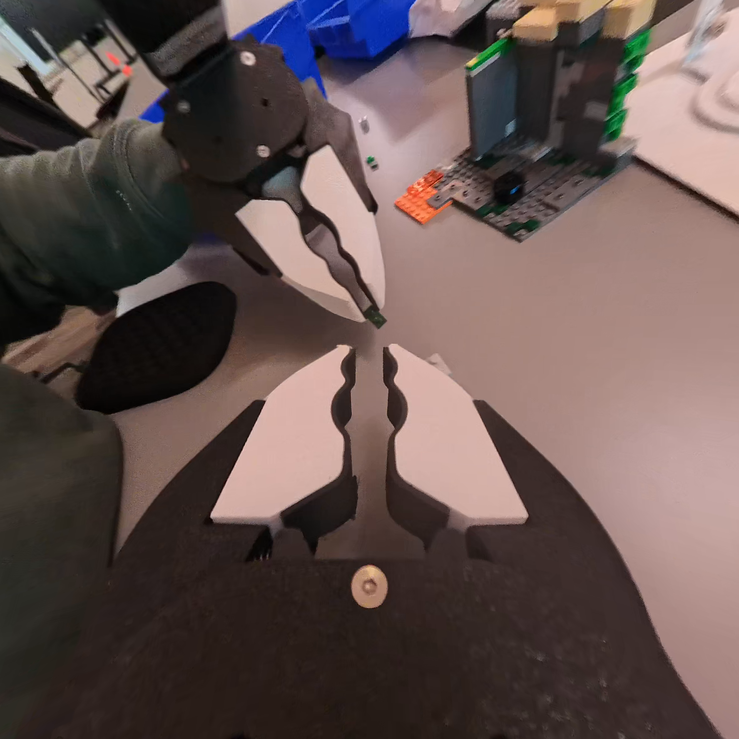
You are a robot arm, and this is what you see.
What's the distance to pixel (267, 352) from the camera position? Use m. Leave out the unit. 0.266
Does pixel (551, 469) or pixel (719, 266) sit farther from the camera? pixel (719, 266)
Which object, pixel (213, 485) or pixel (328, 141), has more distance to the camera? pixel (328, 141)
How far off is pixel (159, 265) from whoever took this picture? Use m. Leave out the unit. 0.299
